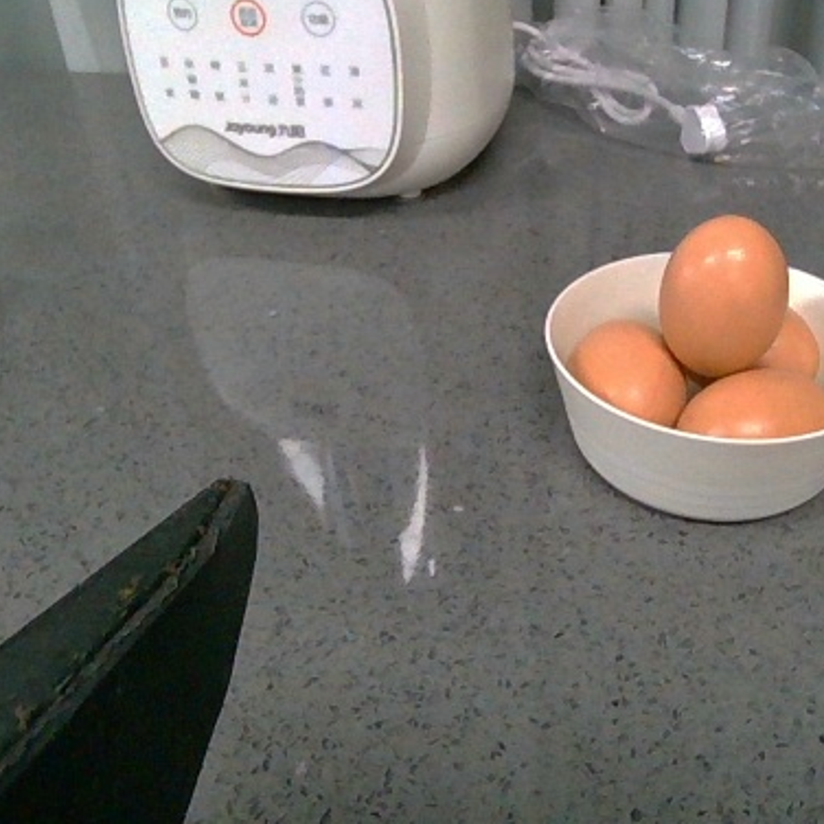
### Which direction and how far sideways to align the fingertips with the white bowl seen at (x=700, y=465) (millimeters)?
45 right

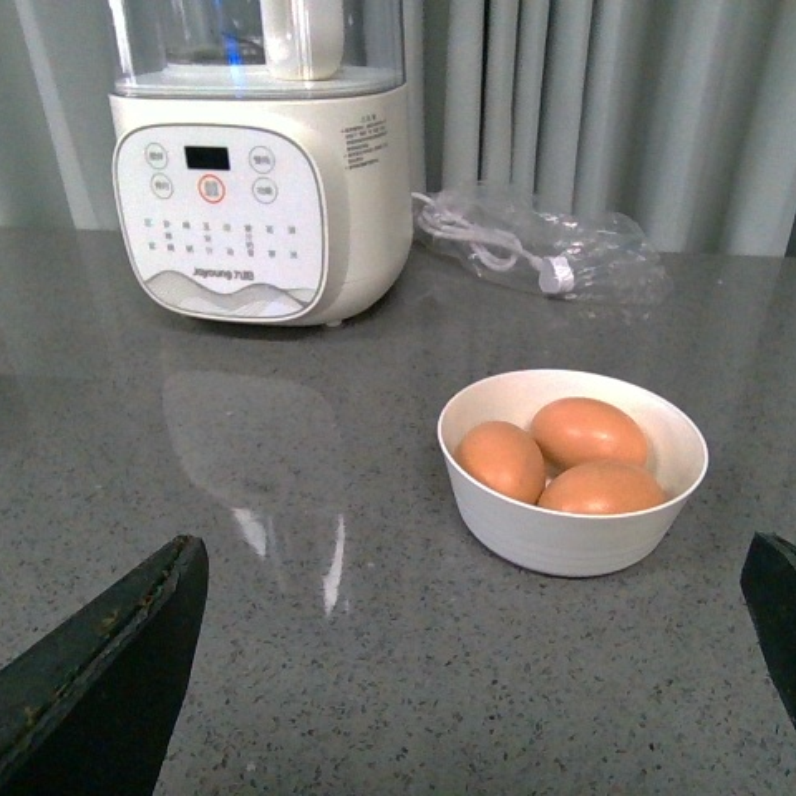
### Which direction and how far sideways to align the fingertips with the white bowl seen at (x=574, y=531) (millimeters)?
55 right

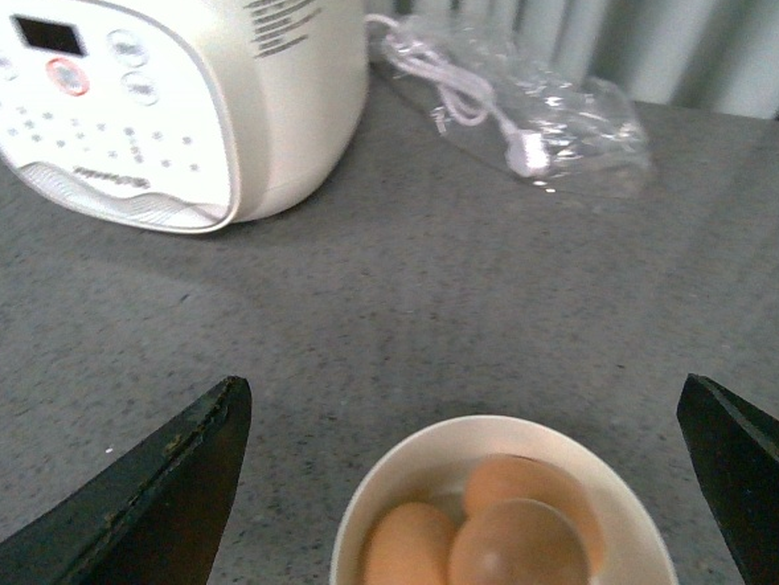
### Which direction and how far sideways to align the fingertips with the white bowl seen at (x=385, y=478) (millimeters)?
19 left

